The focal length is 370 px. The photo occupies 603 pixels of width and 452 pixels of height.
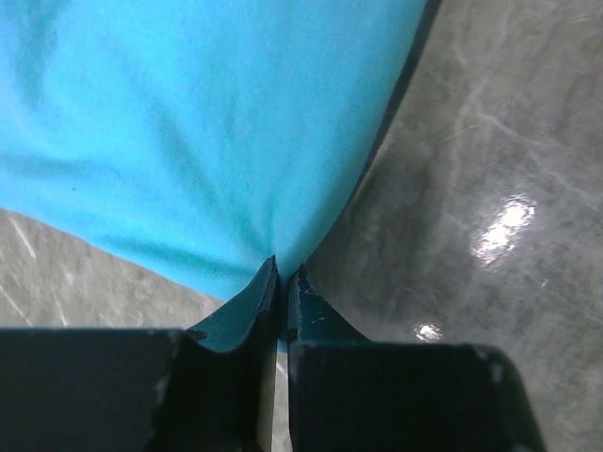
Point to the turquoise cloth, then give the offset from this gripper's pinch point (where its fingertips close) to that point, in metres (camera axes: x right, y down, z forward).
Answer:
(207, 132), offset (-0.031, -0.056, -0.001)

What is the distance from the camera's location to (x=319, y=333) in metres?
0.08

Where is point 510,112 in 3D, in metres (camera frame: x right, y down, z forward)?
(0.066, -0.036, 0.114)

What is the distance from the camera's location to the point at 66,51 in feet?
0.52

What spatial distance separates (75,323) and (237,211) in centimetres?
13.3

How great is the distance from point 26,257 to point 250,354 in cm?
20.7

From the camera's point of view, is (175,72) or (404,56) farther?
(175,72)

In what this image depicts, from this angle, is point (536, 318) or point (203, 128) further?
point (203, 128)

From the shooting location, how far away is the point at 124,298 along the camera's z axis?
0.19 meters

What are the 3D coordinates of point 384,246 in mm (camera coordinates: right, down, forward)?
(32, 7, 139)

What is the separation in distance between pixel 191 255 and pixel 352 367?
0.14m

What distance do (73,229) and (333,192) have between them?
0.449 feet

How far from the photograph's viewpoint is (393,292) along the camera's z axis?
14.2 cm

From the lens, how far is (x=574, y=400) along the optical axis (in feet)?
0.43

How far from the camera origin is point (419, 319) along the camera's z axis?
142mm

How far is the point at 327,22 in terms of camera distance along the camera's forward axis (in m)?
0.12

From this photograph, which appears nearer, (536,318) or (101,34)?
(536,318)

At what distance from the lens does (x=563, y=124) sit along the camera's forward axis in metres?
0.11
